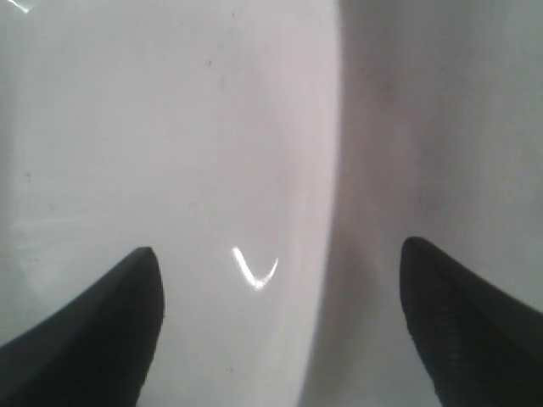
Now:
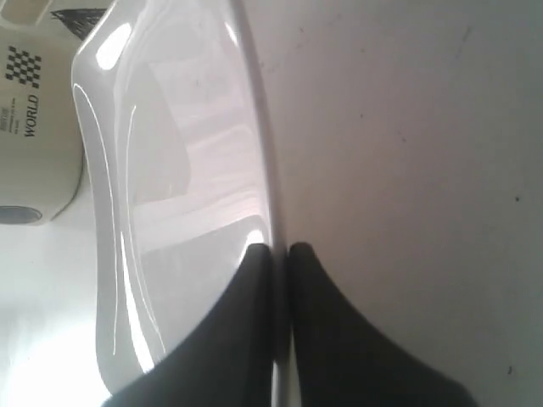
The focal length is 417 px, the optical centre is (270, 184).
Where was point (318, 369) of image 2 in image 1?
on the gripper
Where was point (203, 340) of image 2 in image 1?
on the gripper
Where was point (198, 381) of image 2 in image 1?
on the gripper
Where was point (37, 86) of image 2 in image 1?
out of view
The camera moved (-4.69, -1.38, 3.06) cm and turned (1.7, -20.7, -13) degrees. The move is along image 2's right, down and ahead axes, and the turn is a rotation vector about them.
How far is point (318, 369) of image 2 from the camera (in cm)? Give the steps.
In image 1: it moves with the camera, so can't triangulate
Estimated depth ≈ 7.1 cm
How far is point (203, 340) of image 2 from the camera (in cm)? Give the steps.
In image 1: it moves with the camera, so can't triangulate
Estimated depth ≈ 8.0 cm
